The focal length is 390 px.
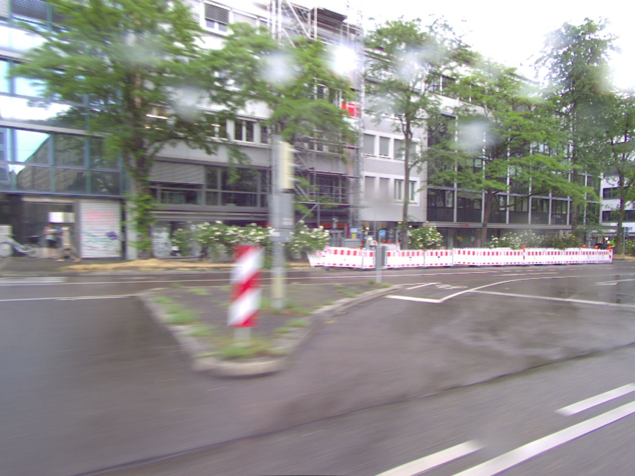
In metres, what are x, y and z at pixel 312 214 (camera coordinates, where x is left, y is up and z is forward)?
(0.33, 1.60, 27.30)

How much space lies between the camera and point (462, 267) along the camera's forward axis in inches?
991

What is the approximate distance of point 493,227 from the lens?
40.4 meters

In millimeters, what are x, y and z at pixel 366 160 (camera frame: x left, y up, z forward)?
(-3701, 5655, 29869)

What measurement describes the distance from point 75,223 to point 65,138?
15.6ft

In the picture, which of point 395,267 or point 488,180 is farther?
point 488,180

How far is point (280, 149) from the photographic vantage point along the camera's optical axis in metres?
7.37

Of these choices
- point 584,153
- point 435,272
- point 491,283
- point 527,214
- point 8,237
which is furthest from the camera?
point 527,214

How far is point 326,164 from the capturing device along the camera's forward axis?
2824 centimetres

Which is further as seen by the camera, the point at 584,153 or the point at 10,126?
the point at 584,153

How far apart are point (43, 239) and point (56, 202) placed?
196 inches

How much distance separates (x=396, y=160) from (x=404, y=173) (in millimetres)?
5793

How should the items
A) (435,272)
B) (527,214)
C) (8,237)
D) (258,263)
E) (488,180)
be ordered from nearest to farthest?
(258,263) < (8,237) < (435,272) < (488,180) < (527,214)

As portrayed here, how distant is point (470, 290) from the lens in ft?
40.3

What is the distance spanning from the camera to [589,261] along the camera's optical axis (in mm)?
31708

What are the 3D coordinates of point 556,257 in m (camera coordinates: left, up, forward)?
(-17.79, -1.40, 29.69)

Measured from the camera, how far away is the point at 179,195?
22.7 m

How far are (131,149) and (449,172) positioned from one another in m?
21.4

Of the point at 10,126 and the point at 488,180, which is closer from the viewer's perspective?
the point at 10,126

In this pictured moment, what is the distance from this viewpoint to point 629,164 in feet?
131

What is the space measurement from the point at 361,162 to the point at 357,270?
11.1 metres

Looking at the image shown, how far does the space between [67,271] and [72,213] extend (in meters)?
6.43

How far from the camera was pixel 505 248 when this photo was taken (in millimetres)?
26886
